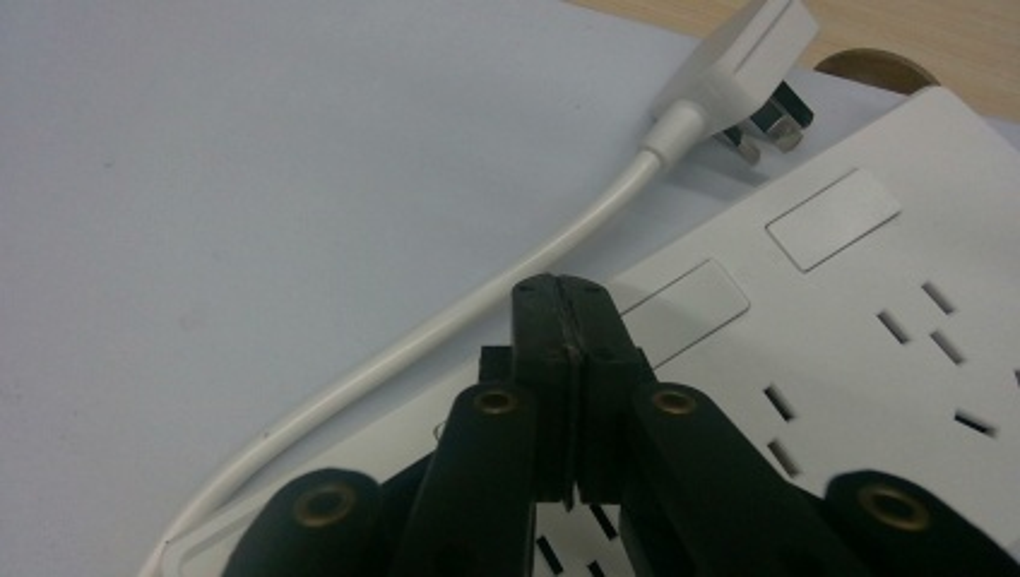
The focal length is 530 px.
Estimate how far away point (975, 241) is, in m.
0.116
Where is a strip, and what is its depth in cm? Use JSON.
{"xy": [867, 349], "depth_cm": 11.0}
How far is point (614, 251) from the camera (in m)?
0.146
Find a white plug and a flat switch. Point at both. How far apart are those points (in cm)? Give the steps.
White plug: at (754, 73), depth ~ 12.3 cm
Flat switch: at (686, 308), depth ~ 11.5 cm
Offset in the image plane ~ 5.8 cm
Depth offset = 12.3 - 11.5 = 0.8 cm
Straight-line distance = sqrt(offset in the image plane**2 + depth offset**2) = sqrt(5.8**2 + 0.8**2) = 5.9 cm
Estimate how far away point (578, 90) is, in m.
0.165
